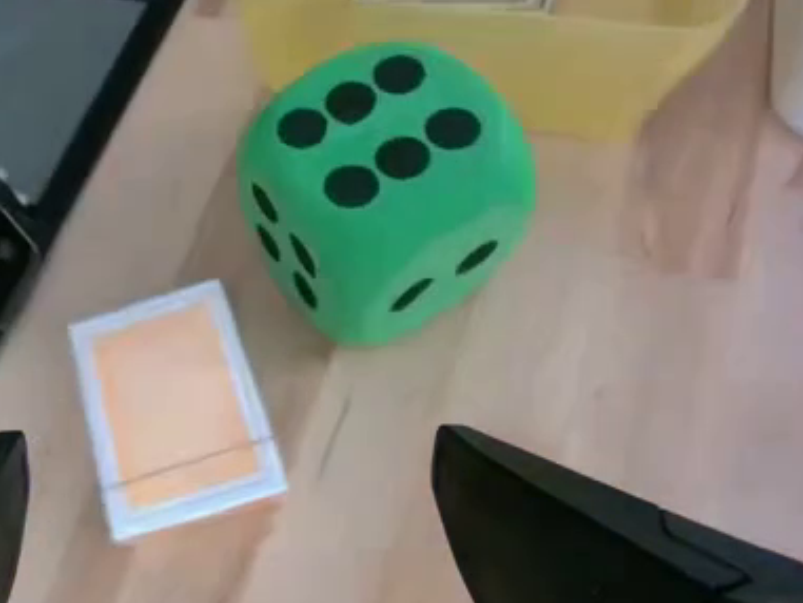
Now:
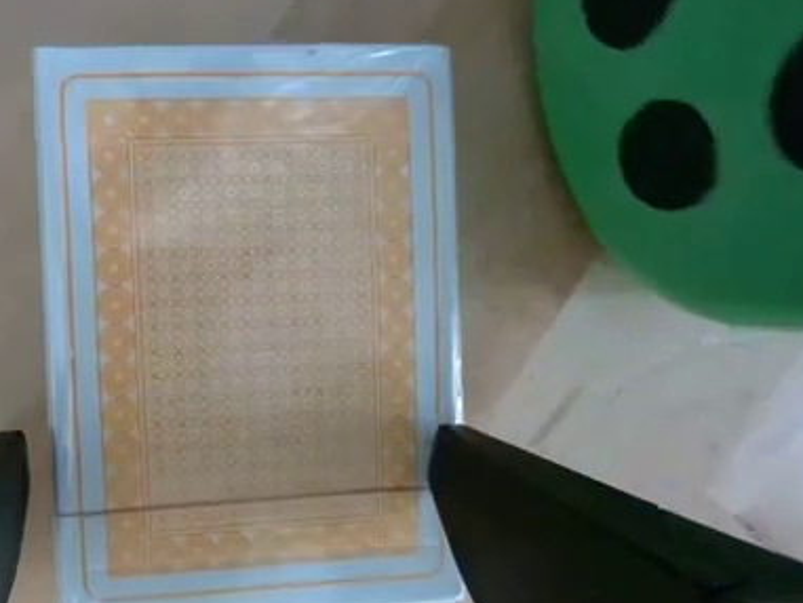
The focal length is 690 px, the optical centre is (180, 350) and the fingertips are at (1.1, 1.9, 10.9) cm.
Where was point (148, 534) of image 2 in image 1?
[144, 489]
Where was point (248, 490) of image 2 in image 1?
[180, 460]
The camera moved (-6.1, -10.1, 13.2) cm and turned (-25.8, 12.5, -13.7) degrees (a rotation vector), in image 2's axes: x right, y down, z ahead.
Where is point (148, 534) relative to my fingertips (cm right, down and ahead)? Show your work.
Match in image 1: (144, 489)
Lens distortion: small
With the camera's turn undone = (144, 489) rotated by (25.8, -12.5, 13.7) degrees = (-9, 141)
Disparity in y = 141 − 534 = -393 px
Pixels from centre = 141 − 350 = -209 px
Depth = (focal length × move down − pixels from centre × move ahead) / disparity = (690 × (-10.1) − (-209) × 13.2) / (-393) = (-6969 − (-2758.8)) / (-393) = -4210.2 / (-393) = 10.7 cm
Right of the camera = (x − centre x) × depth / focal length = (148 − 180) × 10.7 / 690 = -0.5 cm
Down from the camera = (y − centre y) × depth / focal length = (534 − 350) × 10.7 / 690 = 2.9 cm
Offset = (right, down, depth) − fingertips = (-0.5, 2.9, 10.7) − (1.1, 1.9, 10.9) = (-1.6, 1.0, -0.2) cm
Is that point where the fingertips would close? yes
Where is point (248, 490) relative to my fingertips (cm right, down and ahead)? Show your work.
Match in image 1: (180, 460)
Lens distortion: small
With the camera's turn undone = (180, 460) rotated by (25.8, -12.5, 13.7) degrees = (35, 120)
Disparity in y = 120 − 490 = -370 px
Pixels from centre = 120 − 350 = -230 px
Depth = (focal length × move down − pixels from centre × move ahead) / disparity = (690 × (-10.1) − (-230) × 13.2) / (-370) = (-6969 − (-3036)) / (-370) = -3933 / (-370) = 10.6 cm
Right of the camera = (x − centre x) × depth / focal length = (248 − 180) × 10.6 / 690 = 1.0 cm
Down from the camera = (y − centre y) × depth / focal length = (490 − 350) × 10.6 / 690 = 2.2 cm
Offset = (right, down, depth) − fingertips = (1.0, 2.2, 10.6) − (1.1, 1.9, 10.9) = (-0.1, 0.3, -0.3) cm
Is that point where the fingertips would close? yes
